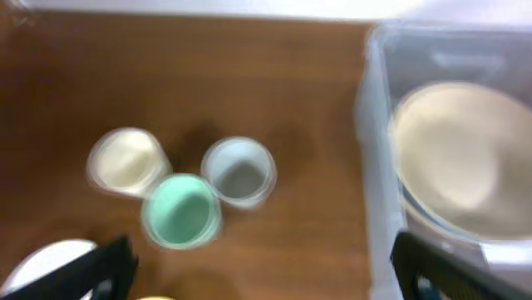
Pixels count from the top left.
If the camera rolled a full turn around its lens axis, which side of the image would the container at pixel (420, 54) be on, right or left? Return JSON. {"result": "right"}
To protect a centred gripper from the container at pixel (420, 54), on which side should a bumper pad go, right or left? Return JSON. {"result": "right"}
